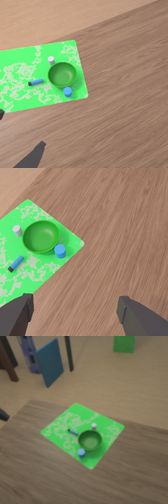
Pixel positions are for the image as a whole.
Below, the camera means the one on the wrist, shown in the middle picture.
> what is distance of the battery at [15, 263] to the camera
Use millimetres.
426 millimetres or so.
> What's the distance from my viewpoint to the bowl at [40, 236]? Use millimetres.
Looks like 473 millimetres.
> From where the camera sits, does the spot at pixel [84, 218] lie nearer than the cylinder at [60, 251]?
nope
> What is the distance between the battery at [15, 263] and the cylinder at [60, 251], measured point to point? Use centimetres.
Around 11.7 centimetres, point to point.
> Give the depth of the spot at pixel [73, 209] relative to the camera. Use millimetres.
Approximately 522 millimetres.
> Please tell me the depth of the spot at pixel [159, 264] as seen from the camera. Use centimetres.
I'd say 44.0 centimetres.
